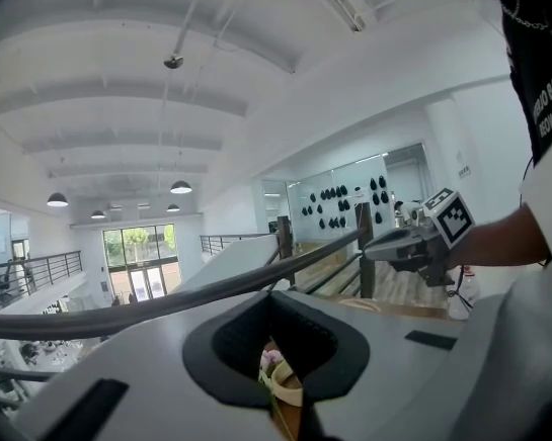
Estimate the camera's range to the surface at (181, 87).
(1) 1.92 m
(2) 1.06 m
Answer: 1
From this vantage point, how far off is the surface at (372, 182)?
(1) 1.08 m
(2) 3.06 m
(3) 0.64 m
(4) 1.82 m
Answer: 2
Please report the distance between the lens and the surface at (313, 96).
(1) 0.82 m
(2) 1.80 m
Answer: 2
